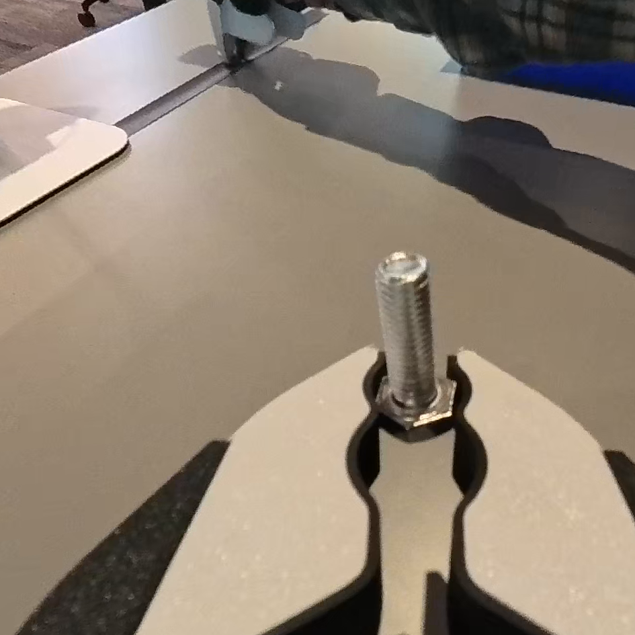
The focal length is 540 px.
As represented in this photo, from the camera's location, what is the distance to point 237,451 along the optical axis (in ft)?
0.307

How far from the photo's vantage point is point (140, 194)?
396mm

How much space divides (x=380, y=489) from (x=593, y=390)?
0.358ft

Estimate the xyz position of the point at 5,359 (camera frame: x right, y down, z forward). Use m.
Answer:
(-0.144, 0.025, 0.292)

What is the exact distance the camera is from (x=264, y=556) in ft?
0.238

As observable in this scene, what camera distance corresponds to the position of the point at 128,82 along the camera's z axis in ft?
1.769

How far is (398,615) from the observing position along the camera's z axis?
170 millimetres

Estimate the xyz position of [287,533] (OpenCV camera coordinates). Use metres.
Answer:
(-0.004, 0.031, 0.076)

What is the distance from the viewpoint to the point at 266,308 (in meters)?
0.298

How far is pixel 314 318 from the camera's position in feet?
0.943

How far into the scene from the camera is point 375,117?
454 millimetres

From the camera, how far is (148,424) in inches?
9.83

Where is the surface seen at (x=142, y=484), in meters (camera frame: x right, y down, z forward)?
(-0.068, 0.069, 0.227)
